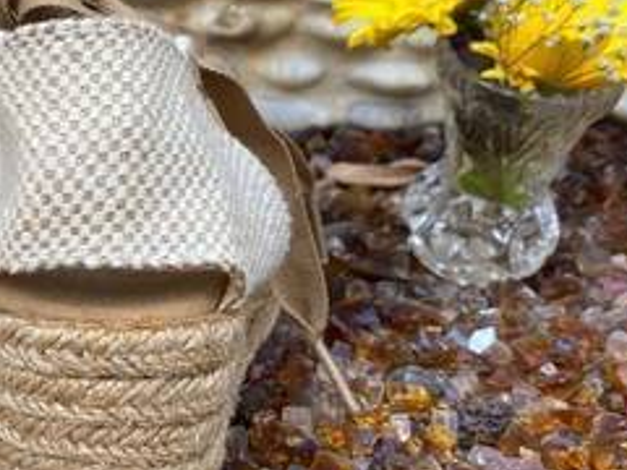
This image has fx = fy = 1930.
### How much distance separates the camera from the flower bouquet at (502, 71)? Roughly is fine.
Around 62 cm.

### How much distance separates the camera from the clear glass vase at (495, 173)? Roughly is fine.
Around 66 cm.

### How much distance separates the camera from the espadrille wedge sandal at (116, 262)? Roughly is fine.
Around 47 cm.

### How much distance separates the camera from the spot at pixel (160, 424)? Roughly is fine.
Around 47 cm.

